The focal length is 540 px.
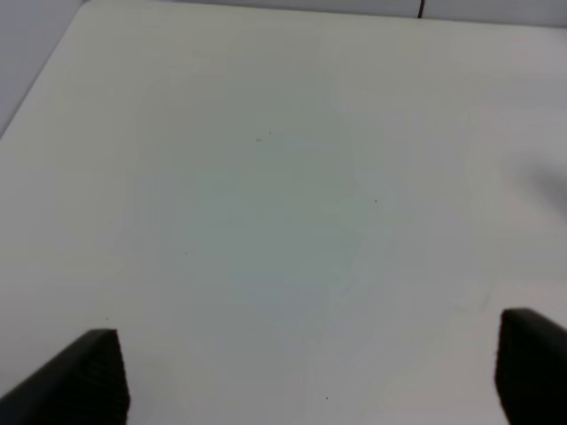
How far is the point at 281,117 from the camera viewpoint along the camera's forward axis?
0.533m

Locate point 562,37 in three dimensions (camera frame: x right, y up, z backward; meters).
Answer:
(0.324, 0.199, -0.631)

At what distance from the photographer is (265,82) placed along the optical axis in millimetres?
567

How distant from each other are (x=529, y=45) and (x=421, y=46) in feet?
0.407

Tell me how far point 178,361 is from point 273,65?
345 mm

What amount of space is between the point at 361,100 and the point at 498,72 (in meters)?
0.159

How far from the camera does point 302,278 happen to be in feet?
1.363

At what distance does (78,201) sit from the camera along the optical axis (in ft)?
1.506

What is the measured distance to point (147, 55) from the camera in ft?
1.950

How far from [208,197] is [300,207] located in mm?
80

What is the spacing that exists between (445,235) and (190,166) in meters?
0.229

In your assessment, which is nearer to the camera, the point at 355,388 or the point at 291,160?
the point at 355,388

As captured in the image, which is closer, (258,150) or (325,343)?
(325,343)

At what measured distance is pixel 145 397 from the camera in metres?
0.353

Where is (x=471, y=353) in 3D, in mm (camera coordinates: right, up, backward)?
(132, -101, -380)

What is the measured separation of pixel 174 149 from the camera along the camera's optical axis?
0.502 metres

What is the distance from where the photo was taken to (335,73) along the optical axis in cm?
58.1

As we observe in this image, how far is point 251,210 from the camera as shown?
0.457 m

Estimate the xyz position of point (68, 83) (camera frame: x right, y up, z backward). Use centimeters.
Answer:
(-22.1, 12.9, -56.0)

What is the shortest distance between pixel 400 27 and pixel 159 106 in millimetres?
299
